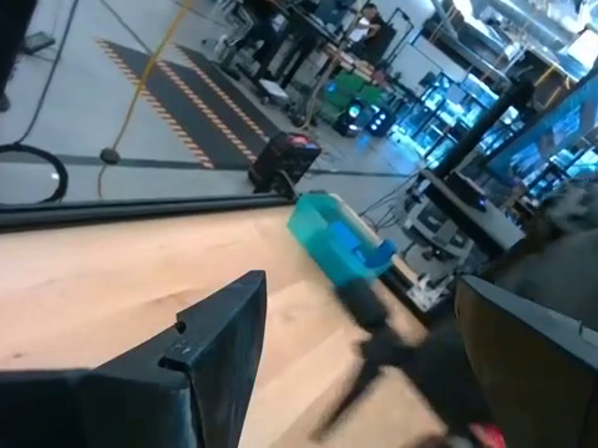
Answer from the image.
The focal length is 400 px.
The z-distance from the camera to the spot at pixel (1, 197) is 1.49 m.
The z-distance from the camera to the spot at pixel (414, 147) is 5.23 m.
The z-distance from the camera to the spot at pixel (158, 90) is 3.19 m.
